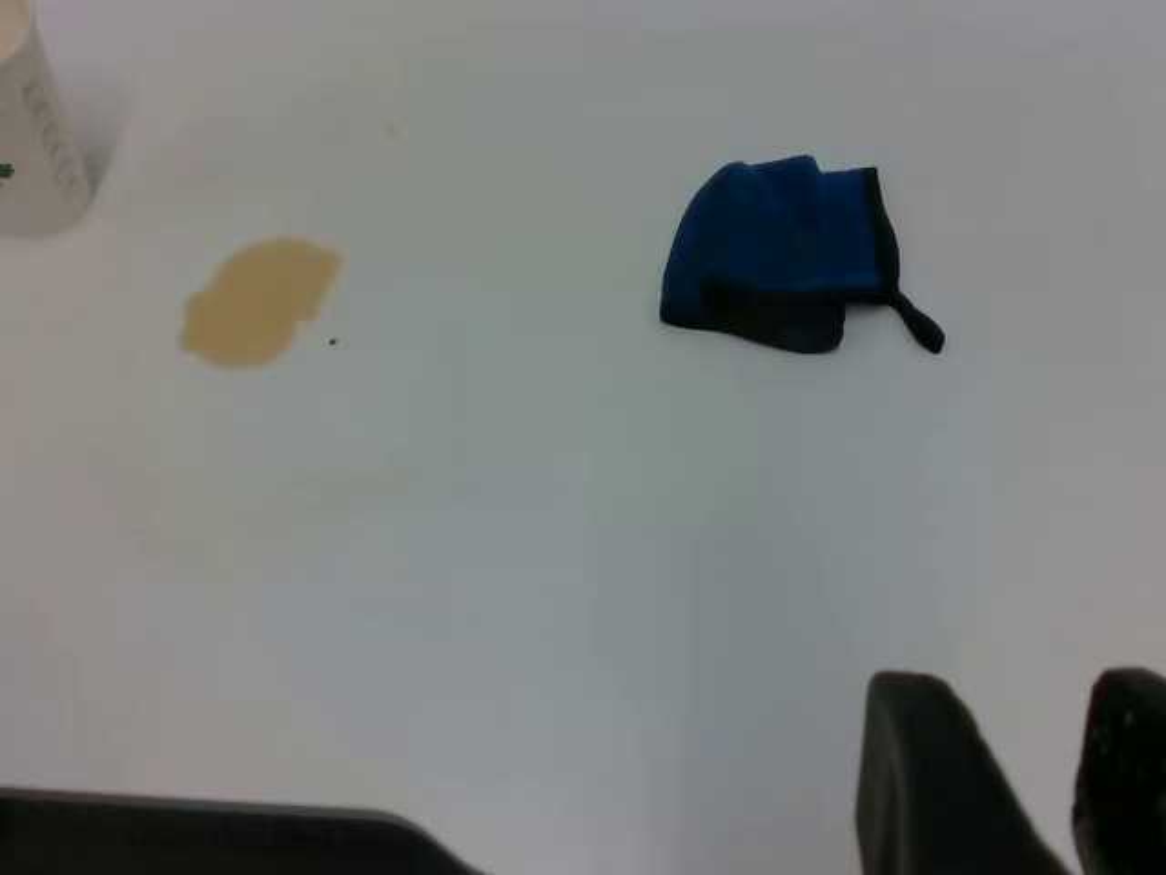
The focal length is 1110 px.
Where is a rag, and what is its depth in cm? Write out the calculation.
Pixel: (782, 256)
Endpoints: (669, 254), (899, 254)
Apparent size = 899 - 669 = 230 px
Physical size ≈ 12.7 cm
Distance from the camera = focal length * physical size / apparent size = 1110 * 12.7 / 230 = 61.3 cm
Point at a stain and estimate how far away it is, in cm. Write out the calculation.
Pixel: (261, 301)
Endpoints: (203, 360), (316, 241)
Apparent size = sqrt((316 - 203)^2 + (360 - 241)^2) = 164 px
Physical size ≈ 9.7 cm
Distance from the camera = focal length * physical size / apparent size = 1110 * 9.7 / 164 = 65.7 cm
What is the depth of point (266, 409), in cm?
58.3
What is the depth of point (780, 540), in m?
0.532
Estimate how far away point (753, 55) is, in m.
0.719
